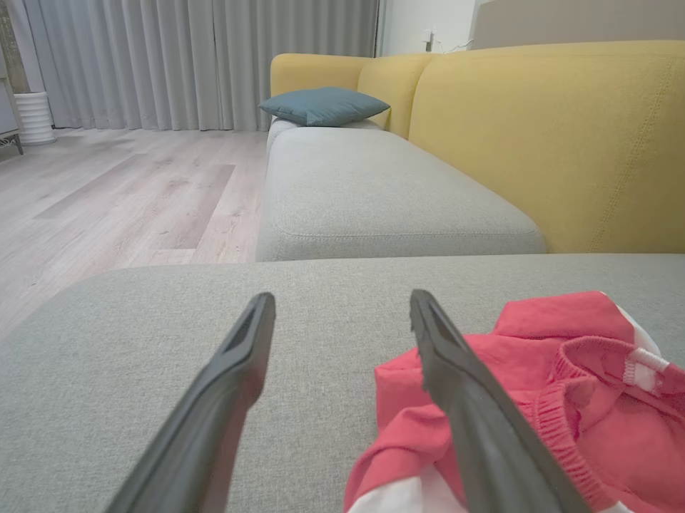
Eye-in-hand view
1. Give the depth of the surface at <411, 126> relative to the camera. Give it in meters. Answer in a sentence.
As far as I can tell, the surface at <411, 126> is 1.57 m from the camera.
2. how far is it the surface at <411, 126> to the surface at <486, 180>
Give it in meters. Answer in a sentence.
The distance from the surface at <411, 126> to the surface at <486, 180> is 0.71 m.
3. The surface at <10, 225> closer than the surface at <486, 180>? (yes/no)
No.
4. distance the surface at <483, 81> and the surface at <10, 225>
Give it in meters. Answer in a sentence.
distance from the surface at <483, 81> to the surface at <10, 225> is roughly 1.80 m
